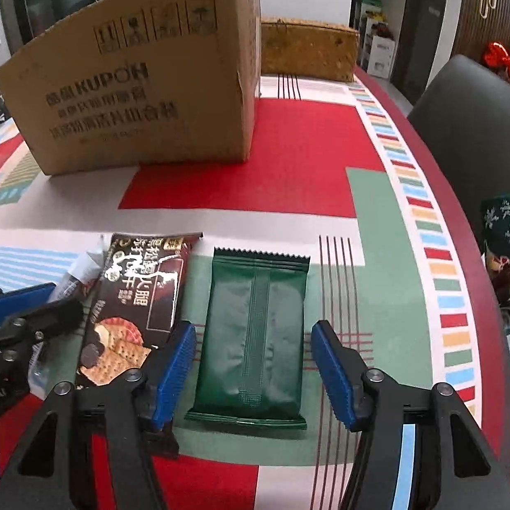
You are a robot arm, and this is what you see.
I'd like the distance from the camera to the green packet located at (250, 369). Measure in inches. 4.1in.
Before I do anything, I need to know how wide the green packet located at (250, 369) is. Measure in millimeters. 47mm.
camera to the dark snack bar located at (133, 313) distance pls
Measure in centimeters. 11.4cm.
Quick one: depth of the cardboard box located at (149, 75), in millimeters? 123mm.
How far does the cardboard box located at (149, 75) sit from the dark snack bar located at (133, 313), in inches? 5.7in.
